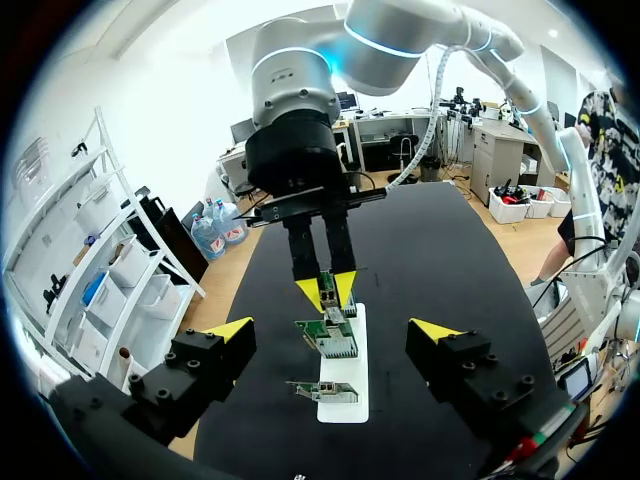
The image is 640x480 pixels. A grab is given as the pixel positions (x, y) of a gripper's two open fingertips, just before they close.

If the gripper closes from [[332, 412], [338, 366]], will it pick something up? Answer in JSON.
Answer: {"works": true}

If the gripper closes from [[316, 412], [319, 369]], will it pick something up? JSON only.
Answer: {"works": true}

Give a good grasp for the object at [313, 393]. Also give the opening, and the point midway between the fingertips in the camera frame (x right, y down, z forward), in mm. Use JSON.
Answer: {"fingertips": [[323, 377], [324, 405]], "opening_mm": 35, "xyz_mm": [-7, 164, 194]}

